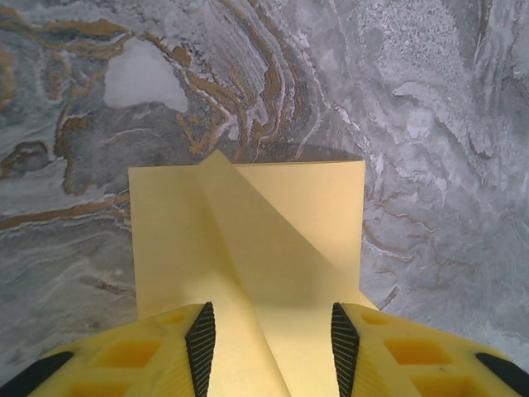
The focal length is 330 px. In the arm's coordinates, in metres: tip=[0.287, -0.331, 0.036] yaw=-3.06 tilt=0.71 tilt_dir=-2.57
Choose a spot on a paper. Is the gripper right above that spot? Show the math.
Paper: at (188, 239)
Spot straight below the gripper: (234, 296)
Error right in the picture ≈ -0.016 m
Error up in the picture ≈ 0.022 m
Picture right, in the arm's axes = (cos(yaw), sin(yaw)) = (cos(-3.06), sin(-3.06)) = (-0.997, -0.082)
Picture up, in the arm's axes = (-sin(yaw), cos(yaw)) = (0.082, -0.997)
Move = error right × picture right + error up × picture up = -0.016 × (-0.997, -0.082) + 0.022 × (0.082, -0.997) = (0.018, -0.021) m
Target = tip + move = (0.287, -0.331) + (0.018, -0.021) = (0.305, -0.352) m
Distance to move = √(0.018² + (-0.021)²) = 0.028 m
Lined up (within 0.02 m)? 0.028 ≥ 0.02, so no
